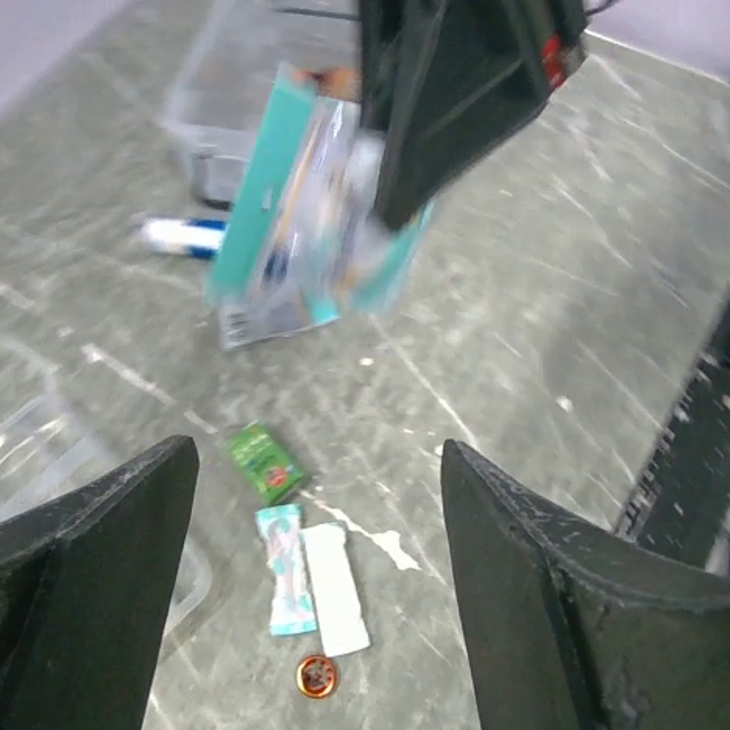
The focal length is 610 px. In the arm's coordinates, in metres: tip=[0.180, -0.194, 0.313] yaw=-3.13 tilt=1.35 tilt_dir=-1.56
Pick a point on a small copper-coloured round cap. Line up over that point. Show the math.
Small copper-coloured round cap: pixel (317, 671)
Going straight down, the gripper lands at: (353, 609)
Offset right in the picture ~ -0.023 m
Offset up in the picture ~ -0.038 m
Picture right, in the arm's axes = (cos(yaw), sin(yaw)) = (cos(-3.13), sin(-3.13)) = (-1.000, -0.012)
Picture up, in the arm's axes = (-sin(yaw), cos(yaw)) = (0.012, -1.000)
Move = offset right * picture right + offset up * picture up = -0.023 * (-1.000, -0.012) + (-0.038) * (0.012, -1.000) = (0.023, 0.038) m
Target = tip + move = (0.180, -0.194) + (0.023, 0.038) = (0.203, -0.156) m
Distance to move = sqrt(0.023**2 + 0.038**2) = 0.044 m
Lined up before the move (within 0.02 m)? 0.044 >= 0.02, so no
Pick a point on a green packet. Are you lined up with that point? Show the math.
Green packet: pixel (275, 474)
Going straight down, the gripper lands at: (353, 609)
Offset right in the picture ~ -0.057 m
Offset up in the picture ~ 0.090 m
Picture right, in the arm's axes = (cos(yaw), sin(yaw)) = (cos(-3.13), sin(-3.13)) = (-1.000, -0.012)
Picture up, in the arm's axes = (-sin(yaw), cos(yaw)) = (0.012, -1.000)
Move = offset right * picture right + offset up * picture up = -0.057 * (-1.000, -0.012) + 0.090 * (0.012, -1.000) = (0.058, -0.089) m
Target = tip + move = (0.180, -0.194) + (0.058, -0.089) = (0.238, -0.283) m
Distance to move = sqrt(0.058**2 + (-0.089)**2) = 0.106 m
Lined up (within 0.02 m)? 0.106 >= 0.02, so no
